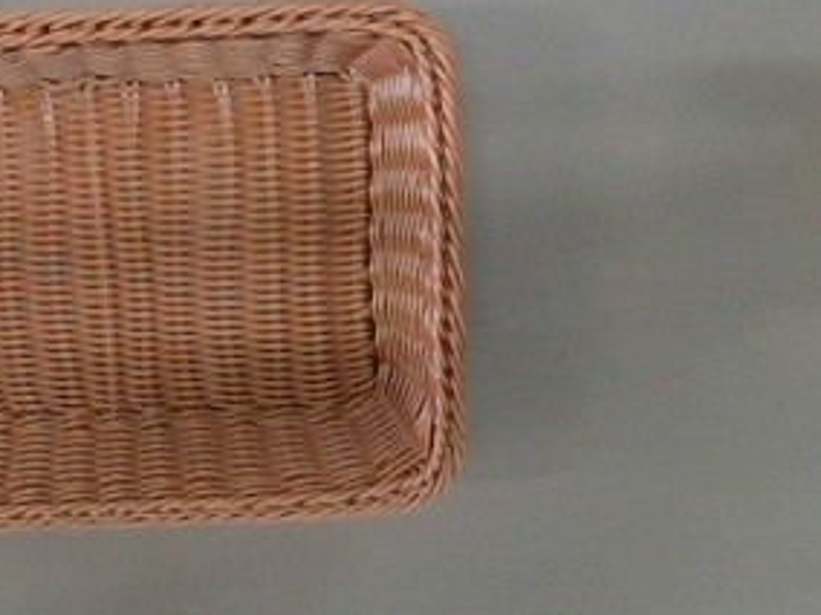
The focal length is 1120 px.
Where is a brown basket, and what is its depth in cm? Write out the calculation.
Location: (73, 267)
Edges: (64, 11), (86, 525)
Size in the image = √((86 - 64)² + (525 - 11)²) = 514 px
True size ≈ 24.1 cm
Distance = focal length × true size / size in the image = 1120 × 24.1 / 514 = 52.5 cm
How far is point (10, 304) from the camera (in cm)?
56.9
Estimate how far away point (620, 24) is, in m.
0.544
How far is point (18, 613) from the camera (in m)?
0.614
